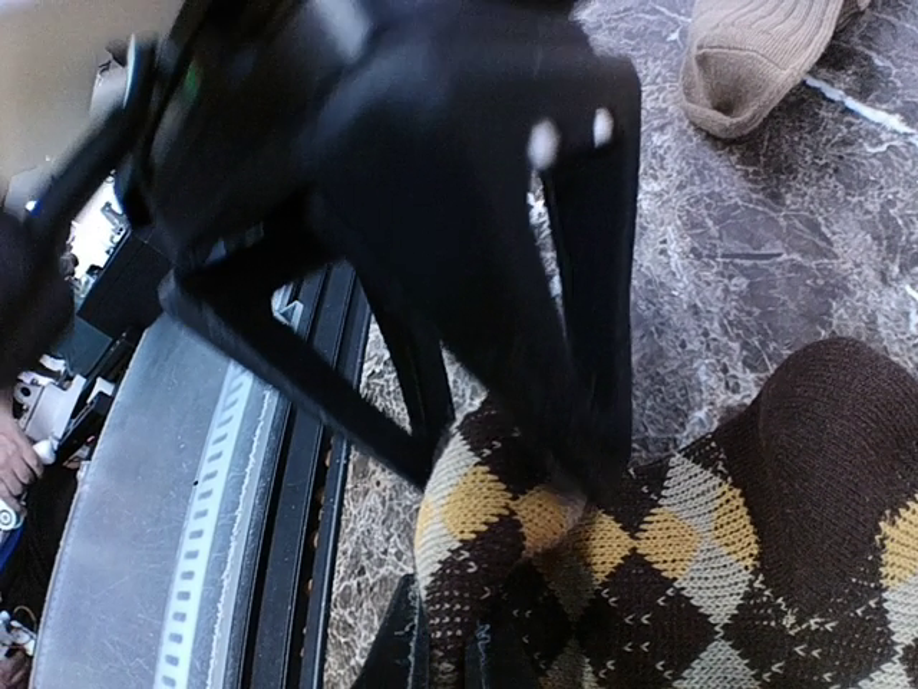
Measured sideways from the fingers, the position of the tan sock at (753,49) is 8.8cm to the right.
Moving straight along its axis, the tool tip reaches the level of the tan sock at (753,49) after 7.0cm.
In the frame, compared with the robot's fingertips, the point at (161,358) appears higher.
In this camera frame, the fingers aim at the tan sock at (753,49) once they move up.
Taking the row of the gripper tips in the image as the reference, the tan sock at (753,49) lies above it.
